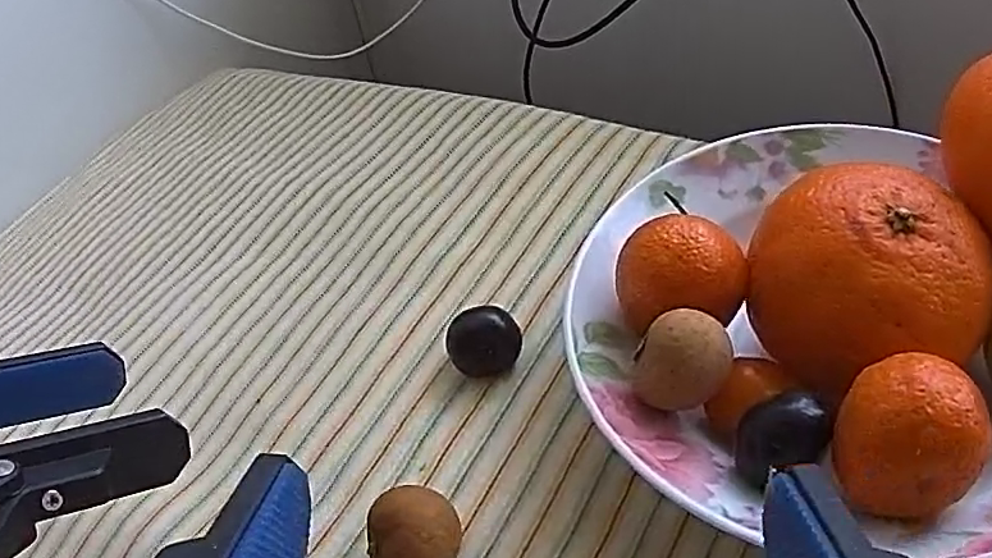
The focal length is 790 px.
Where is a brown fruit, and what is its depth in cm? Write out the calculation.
Pixel: (412, 525)
Edges: (366, 536), (461, 536)
Size in pixels = 461 - 366 = 95 px
Real size ≈ 2.5 cm
Depth = focal length · real size / size in pixels = 790 · 2.5 / 95 = 20.8 cm
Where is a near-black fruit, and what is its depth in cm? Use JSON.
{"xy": [790, 428], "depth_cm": 17.5}
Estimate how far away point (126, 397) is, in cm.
26.9
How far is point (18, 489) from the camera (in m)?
0.133
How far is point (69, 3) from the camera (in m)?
0.395
